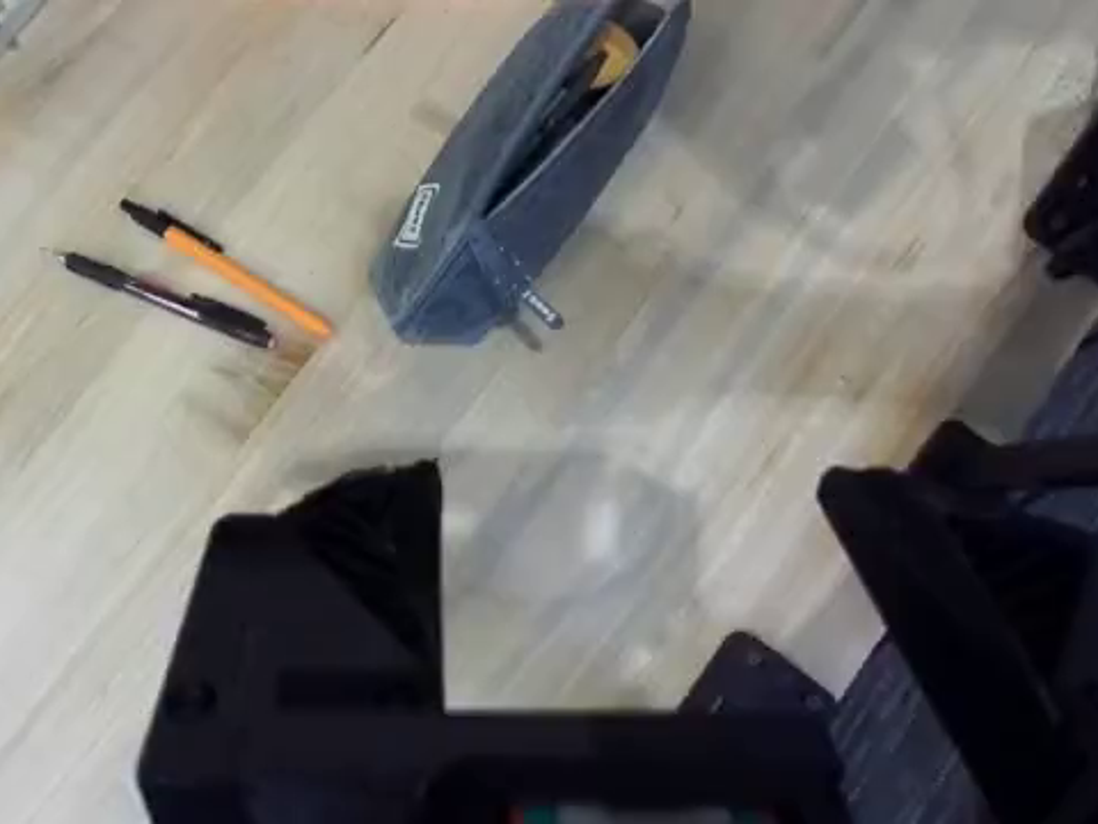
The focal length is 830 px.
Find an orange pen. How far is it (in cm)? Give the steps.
Pixel: (184, 239)
Edge pixels: (124, 202), (330, 329)
Apparent size = sqrt((330 - 124)^2 + (329 - 202)^2) = 242 px
Physical size: about 14.2 cm
Depth = focal length * physical size / apparent size = 830 * 14.2 / 242 = 48.7 cm
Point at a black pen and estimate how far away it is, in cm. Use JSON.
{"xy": [225, 319], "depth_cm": 48.0}
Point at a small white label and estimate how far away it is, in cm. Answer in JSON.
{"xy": [408, 239], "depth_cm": 44.3}
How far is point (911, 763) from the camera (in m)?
1.140
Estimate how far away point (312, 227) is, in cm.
49.4
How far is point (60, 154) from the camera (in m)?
0.496
